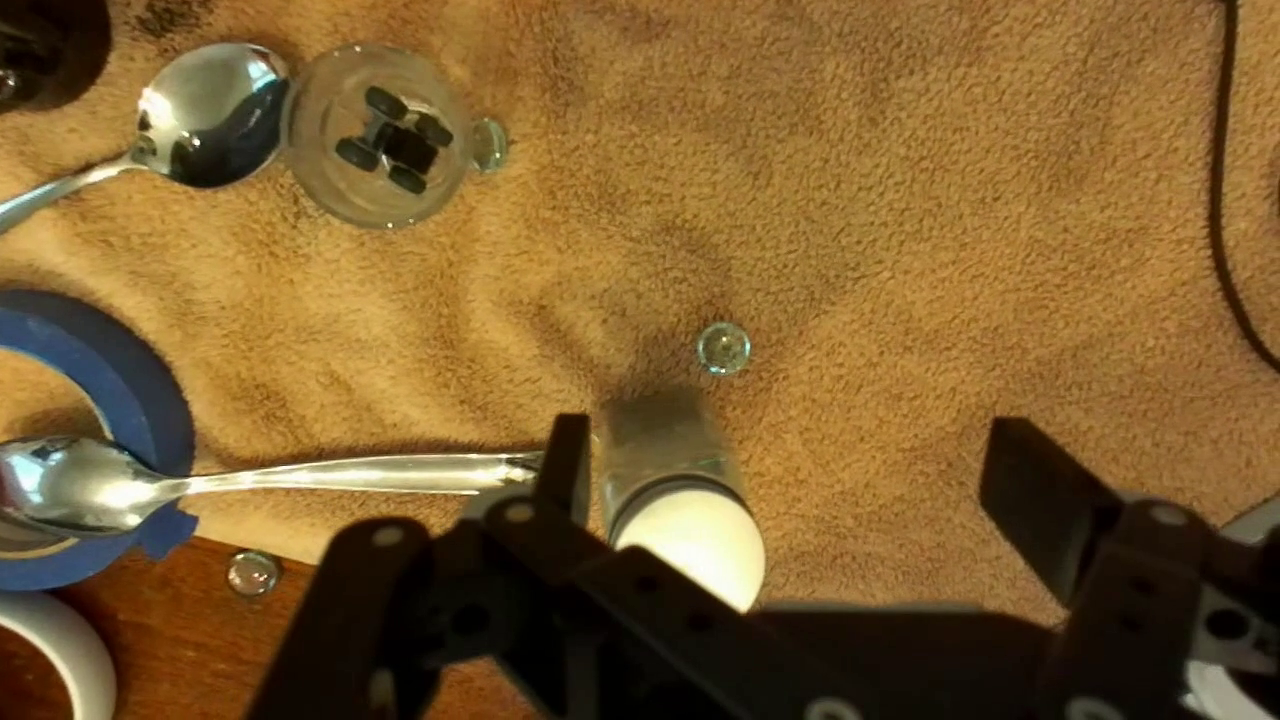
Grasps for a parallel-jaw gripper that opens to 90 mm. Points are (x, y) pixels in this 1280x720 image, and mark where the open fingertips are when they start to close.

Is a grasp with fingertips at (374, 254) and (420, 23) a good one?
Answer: Yes

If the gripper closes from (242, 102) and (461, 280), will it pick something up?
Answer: Yes

